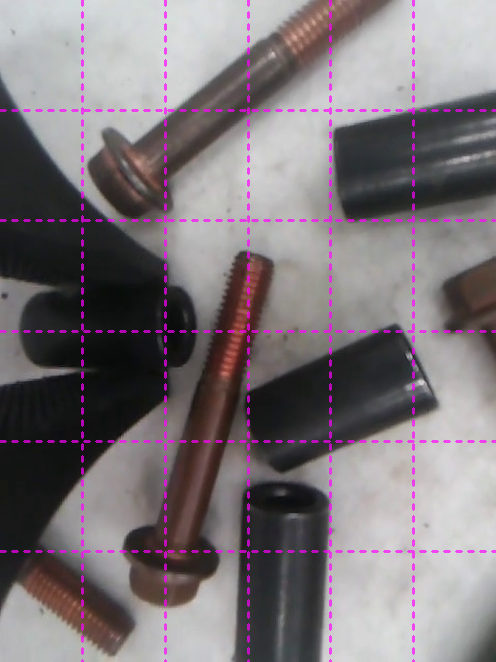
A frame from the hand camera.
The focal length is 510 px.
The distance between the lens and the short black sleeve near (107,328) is ten centimetres.
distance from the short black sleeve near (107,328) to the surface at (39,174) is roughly four centimetres
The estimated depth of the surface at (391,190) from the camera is nine centimetres.
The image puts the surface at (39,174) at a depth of seven centimetres.
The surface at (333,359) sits ten centimetres from the camera.
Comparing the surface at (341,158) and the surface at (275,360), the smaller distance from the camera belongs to the surface at (341,158).
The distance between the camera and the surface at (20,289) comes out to thirteen centimetres.
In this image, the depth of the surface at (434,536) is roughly ten centimetres.
